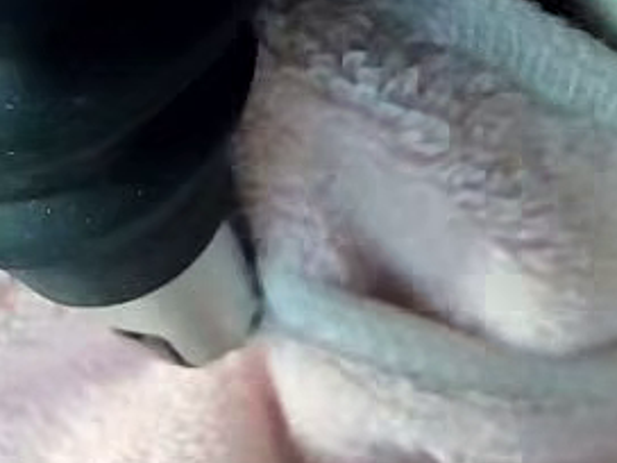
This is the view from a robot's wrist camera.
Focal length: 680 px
The spot at pixel x=148, y=212 is how far from the camera? (in meters) Just the number.
=> 0.063
depth from camera for the spot at pixel x=168, y=327
(in meters) Just the number.
=> 0.078
Could you check if the spot at pixel x=286, y=289 is closer to the camera than 0.13 metres? (Y/N)
=> Y
is the camera less than 0.049 metres away from the spot at pixel x=105, y=268
(Y/N)
=> N
